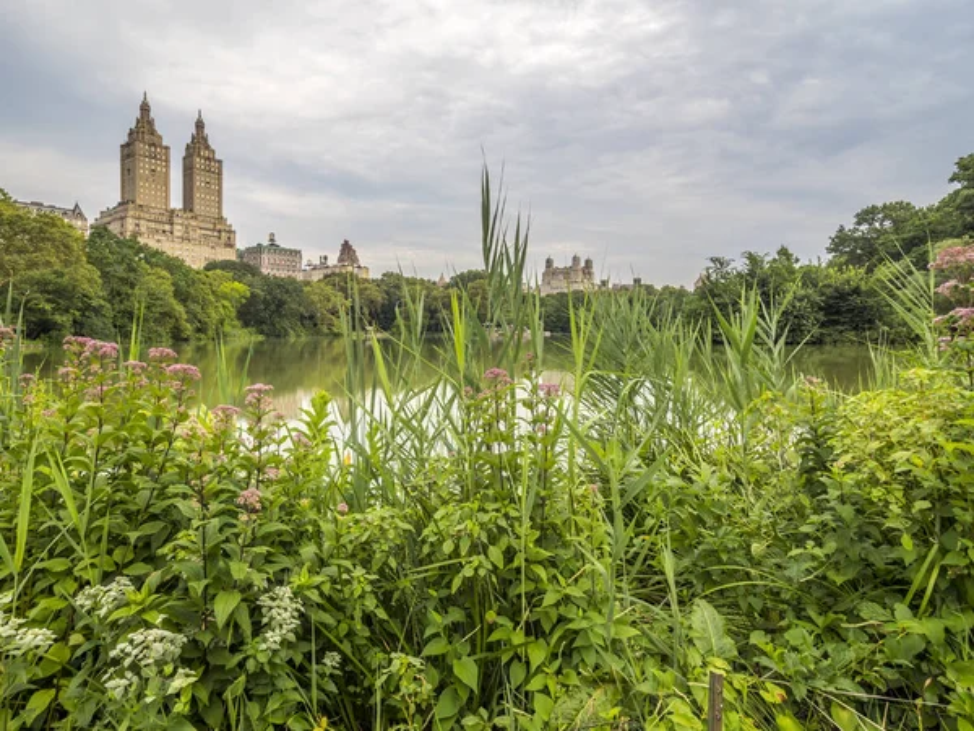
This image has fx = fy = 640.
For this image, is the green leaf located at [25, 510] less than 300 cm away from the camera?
Yes
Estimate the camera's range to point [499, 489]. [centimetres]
Roughly 142.1 cm
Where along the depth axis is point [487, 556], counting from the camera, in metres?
Roughly 1.406 m
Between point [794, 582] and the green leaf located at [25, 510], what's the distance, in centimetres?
Roughly 169.6 cm
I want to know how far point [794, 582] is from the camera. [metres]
Roughly 1.443 m
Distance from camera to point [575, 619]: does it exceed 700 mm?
Yes
